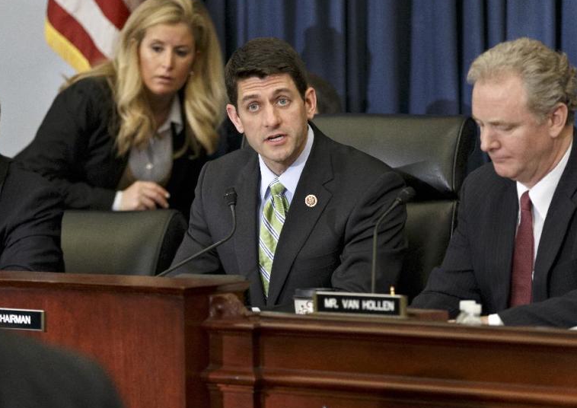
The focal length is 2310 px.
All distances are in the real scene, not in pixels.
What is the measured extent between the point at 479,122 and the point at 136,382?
6.18 feet

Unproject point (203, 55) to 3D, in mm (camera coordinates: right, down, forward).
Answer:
(-328, -572, 8942)

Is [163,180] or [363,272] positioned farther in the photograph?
[163,180]

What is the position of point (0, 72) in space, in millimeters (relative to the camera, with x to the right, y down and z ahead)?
(-1267, -577, 10168)

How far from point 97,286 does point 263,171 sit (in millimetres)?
2298

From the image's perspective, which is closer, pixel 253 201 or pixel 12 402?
pixel 12 402

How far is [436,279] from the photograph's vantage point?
6117 millimetres

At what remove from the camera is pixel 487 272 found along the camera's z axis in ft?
19.4

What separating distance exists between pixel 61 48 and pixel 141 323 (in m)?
5.41

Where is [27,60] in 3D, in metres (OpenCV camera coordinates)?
(-1.15, -0.63, 10.16)

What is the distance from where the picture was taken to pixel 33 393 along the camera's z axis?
231cm

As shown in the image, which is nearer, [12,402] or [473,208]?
[12,402]

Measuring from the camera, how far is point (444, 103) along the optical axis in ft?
27.9

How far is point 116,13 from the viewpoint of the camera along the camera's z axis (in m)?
9.47

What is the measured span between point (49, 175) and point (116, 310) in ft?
15.1

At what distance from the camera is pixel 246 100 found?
6573 millimetres

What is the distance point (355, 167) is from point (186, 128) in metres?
2.58

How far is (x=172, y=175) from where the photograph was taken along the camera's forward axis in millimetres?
8917

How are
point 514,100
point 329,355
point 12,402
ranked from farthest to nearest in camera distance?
point 514,100 > point 329,355 > point 12,402

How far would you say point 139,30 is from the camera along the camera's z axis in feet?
28.8

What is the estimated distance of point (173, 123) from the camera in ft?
29.5

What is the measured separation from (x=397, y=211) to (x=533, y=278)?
2.73 ft

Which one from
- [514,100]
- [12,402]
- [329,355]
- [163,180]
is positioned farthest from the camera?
[163,180]
